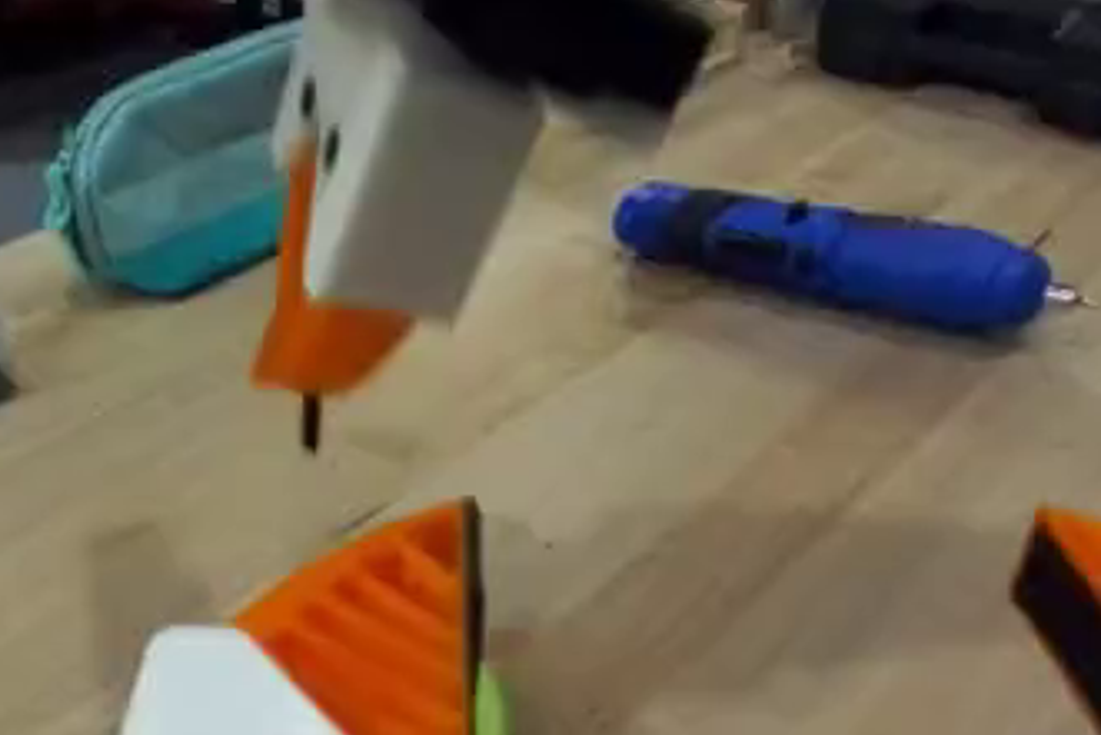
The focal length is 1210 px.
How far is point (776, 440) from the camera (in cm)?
50.6
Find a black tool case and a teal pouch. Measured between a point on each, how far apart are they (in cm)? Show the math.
Black tool case: pixel (1022, 34), depth ≈ 77.0 cm
Teal pouch: pixel (177, 167), depth ≈ 59.8 cm
Difference in the image plane ≈ 51.3 cm
Depth difference = 77.0 - 59.8 = 17.2 cm
Distance = √(difference in the image plane² + depth difference²) = √(51.3² + 17.2²) = 54.1 cm
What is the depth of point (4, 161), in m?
1.574
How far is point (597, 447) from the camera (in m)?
0.505
